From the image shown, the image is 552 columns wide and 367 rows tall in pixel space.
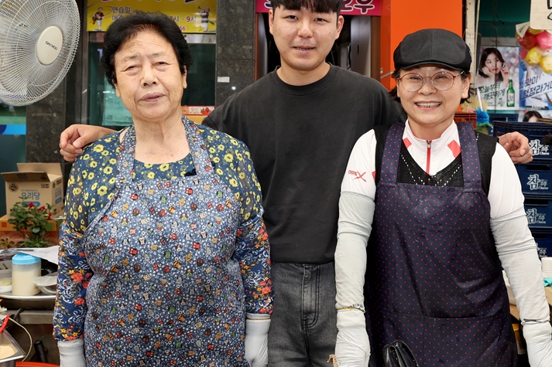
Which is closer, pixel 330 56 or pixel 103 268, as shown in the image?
pixel 103 268

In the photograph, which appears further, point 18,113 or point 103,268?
point 18,113

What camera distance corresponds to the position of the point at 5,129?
6295mm

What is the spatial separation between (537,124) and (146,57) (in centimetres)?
397

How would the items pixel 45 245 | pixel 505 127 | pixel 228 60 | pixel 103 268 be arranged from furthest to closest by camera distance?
1. pixel 228 60
2. pixel 505 127
3. pixel 45 245
4. pixel 103 268

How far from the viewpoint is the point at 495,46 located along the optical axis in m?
6.26

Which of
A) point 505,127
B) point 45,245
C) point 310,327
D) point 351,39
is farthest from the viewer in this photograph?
point 351,39

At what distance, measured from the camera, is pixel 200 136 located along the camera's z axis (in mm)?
1939

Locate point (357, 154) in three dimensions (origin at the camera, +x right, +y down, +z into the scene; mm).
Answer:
(303, -108, 2070)

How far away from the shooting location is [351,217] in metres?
1.99

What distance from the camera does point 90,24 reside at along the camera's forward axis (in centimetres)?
618

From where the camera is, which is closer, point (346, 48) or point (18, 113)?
point (18, 113)

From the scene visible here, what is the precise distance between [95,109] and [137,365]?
4953 millimetres

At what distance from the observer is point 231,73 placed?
19.2ft

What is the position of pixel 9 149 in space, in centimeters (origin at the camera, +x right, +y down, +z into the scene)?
(-292, -39, 633)

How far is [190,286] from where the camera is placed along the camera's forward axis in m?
1.79

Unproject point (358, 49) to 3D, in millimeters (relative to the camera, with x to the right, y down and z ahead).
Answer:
(1036, -1698, 6898)

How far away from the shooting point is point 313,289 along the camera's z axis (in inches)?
90.8

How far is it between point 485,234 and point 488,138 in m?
0.35

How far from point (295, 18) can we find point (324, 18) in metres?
0.11

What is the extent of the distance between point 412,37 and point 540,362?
3.68 feet

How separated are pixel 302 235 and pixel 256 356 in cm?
50

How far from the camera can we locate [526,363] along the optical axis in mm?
2601
